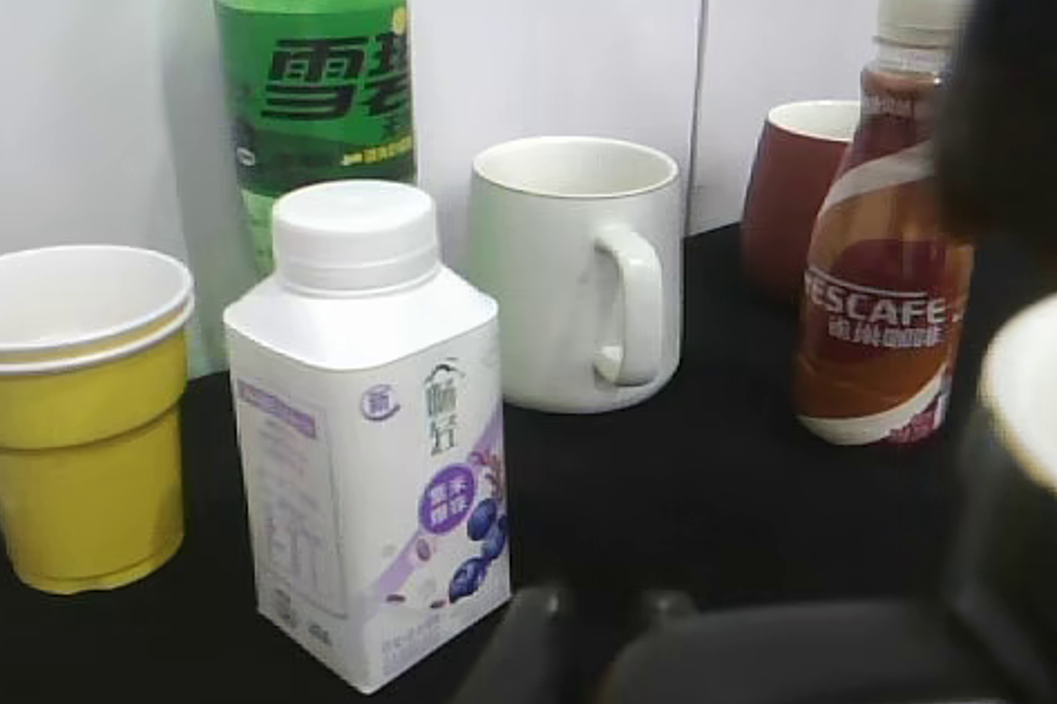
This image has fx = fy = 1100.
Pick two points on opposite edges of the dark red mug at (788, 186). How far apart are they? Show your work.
Real size ≈ 10.0 cm
Opposite edges: (756, 282), (819, 100)
Size in the image = sqrt((819 - 756)^2 + (282 - 100)^2) = 193 px
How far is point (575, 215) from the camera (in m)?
0.391
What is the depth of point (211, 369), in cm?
44.1
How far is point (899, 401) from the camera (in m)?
0.387
